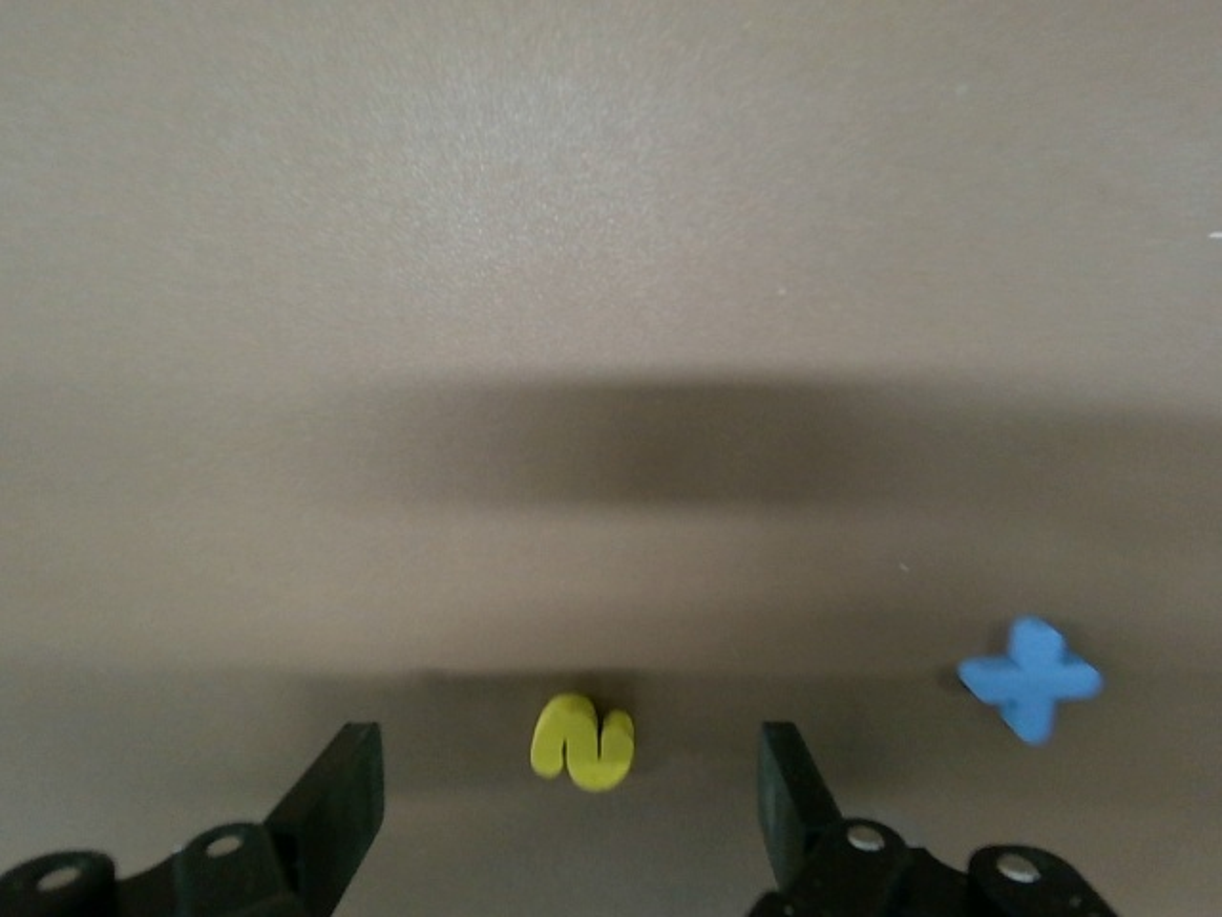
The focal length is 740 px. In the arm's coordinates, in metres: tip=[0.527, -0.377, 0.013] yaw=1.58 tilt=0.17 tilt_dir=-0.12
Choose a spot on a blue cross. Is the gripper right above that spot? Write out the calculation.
Blue cross: pixel (1037, 673)
Where the gripper would land: (575, 706)
Gap right in the image ≈ 0.109 m
Gap up in the image ≈ 0.009 m
Image right, in the arm's axes = (cos(yaw), sin(yaw)) = (cos(1.58), sin(1.58)) = (-0.009, 1.000)
Image up, in the arm's axes = (-sin(yaw), cos(yaw)) = (-1.000, -0.009)
Move = gap right × image right + gap up × image up = 0.109 × (-0.009, 1.000) + 0.009 × (-1.000, -0.009) = (-0.010, 0.109) m
Goal = tip + move = (0.527, -0.377) + (-0.010, 0.109) = (0.517, -0.268) m
Distance to move = √((-0.010)² + 0.109²) = 0.109 m
Lined up (within 0.02 m)? 0.109 ≥ 0.02, so no
